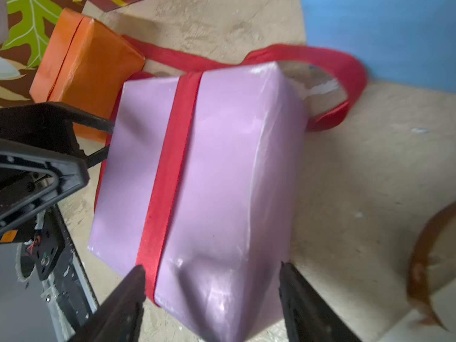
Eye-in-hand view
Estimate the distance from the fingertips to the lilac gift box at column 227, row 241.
The lilac gift box at column 227, row 241 lies roughly 16mm from the fingertips.
